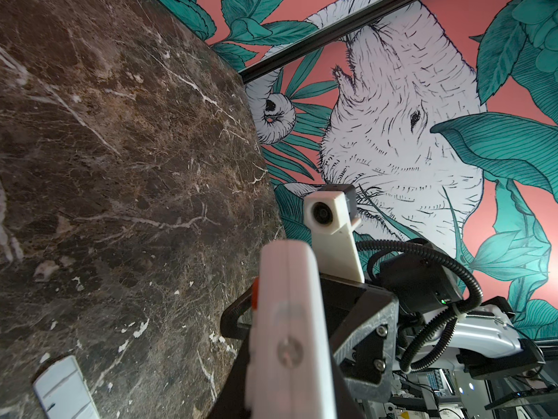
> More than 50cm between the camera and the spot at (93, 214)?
No.
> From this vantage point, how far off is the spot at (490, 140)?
Approx. 64.4cm.
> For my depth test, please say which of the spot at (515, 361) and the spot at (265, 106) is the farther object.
The spot at (265, 106).
